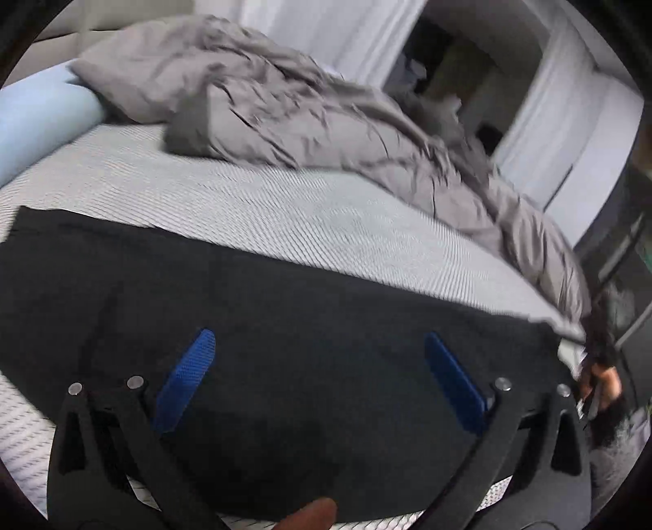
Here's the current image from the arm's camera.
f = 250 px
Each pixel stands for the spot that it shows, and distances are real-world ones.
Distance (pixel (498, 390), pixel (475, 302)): 43.9 centimetres
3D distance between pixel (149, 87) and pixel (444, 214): 88.6 centimetres
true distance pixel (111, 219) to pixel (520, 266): 107.9 centimetres
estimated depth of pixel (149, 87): 39.4 centimetres
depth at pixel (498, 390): 6.3 centimetres
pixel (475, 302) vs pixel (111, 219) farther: pixel (475, 302)
